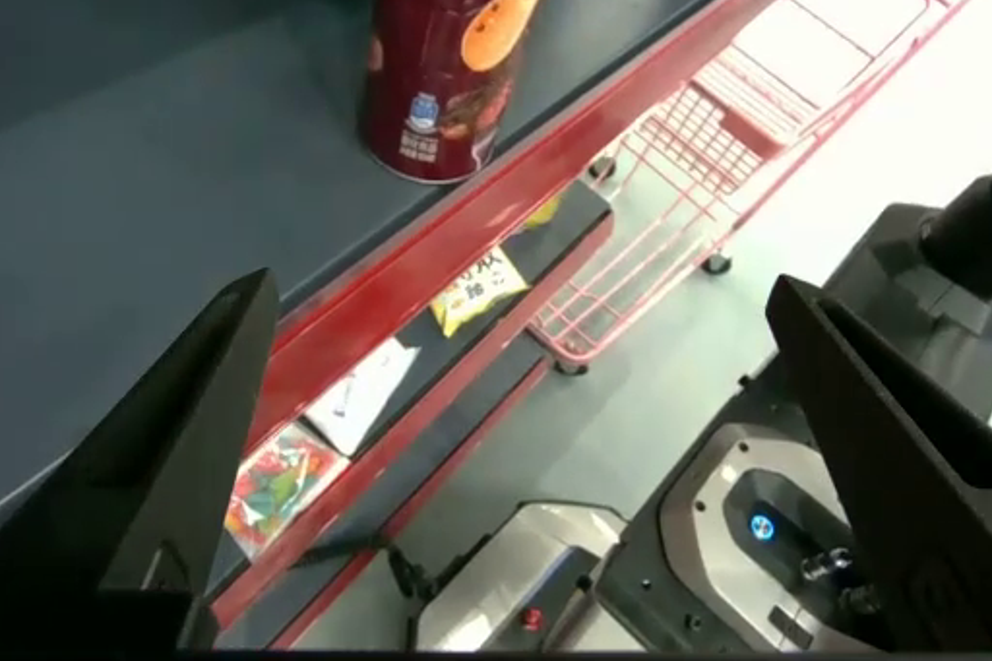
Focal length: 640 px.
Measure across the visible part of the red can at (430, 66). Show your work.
Actual span ≈ 6.1 cm
Opposite edges: (368, 59), (514, 76)
Span in the image = √((514 - 368)² + (76 - 59)²) = 147 px
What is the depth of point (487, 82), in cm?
25.8
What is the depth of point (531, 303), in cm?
80.9
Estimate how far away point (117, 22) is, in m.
0.300
